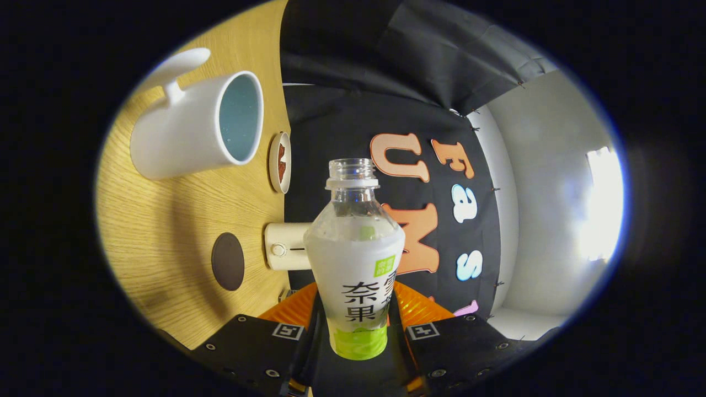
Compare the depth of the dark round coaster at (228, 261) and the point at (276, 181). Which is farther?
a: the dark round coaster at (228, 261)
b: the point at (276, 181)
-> b
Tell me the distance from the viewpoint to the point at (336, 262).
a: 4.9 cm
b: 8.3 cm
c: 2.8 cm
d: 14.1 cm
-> b
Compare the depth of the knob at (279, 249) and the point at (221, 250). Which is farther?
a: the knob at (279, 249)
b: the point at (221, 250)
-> a
